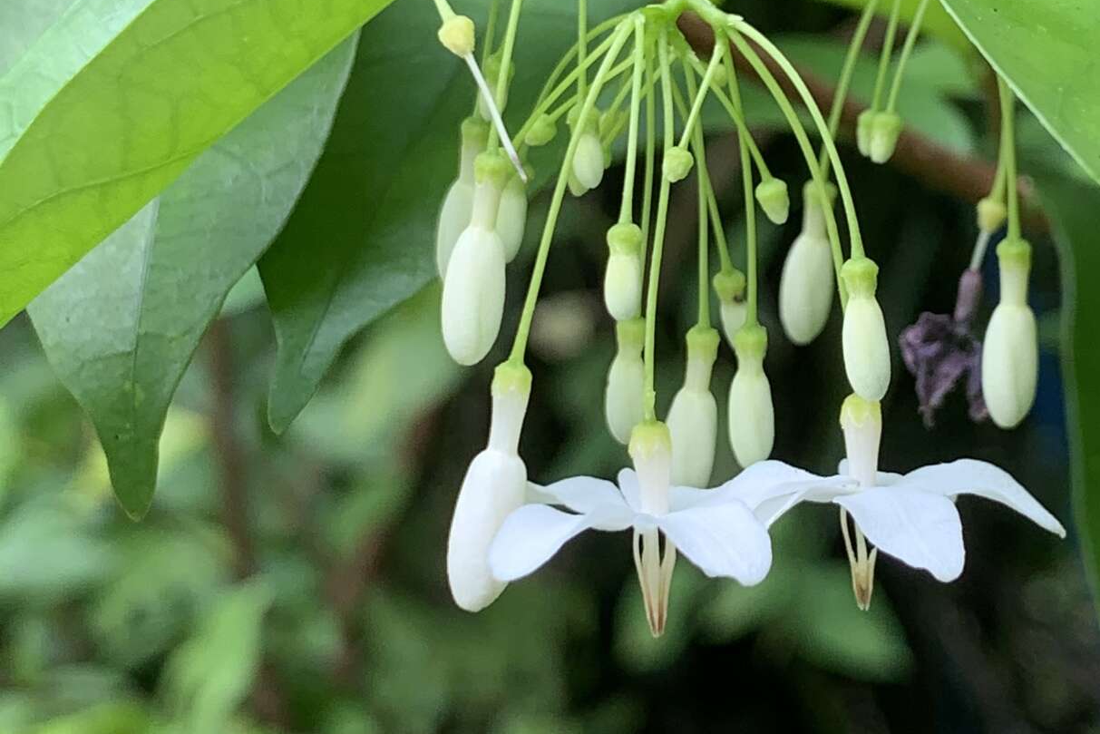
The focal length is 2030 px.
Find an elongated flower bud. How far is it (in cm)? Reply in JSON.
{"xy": [489, 493], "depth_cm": 10.9}
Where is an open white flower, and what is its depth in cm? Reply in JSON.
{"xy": [886, 502], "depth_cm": 10.6}
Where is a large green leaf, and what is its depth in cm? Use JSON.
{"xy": [418, 138], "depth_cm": 11.4}
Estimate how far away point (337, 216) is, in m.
0.112
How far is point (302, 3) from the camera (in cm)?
9.5
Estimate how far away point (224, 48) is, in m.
0.093
